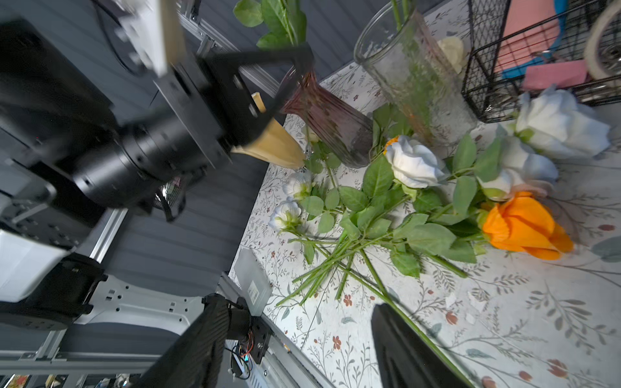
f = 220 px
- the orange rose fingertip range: 231 mm.
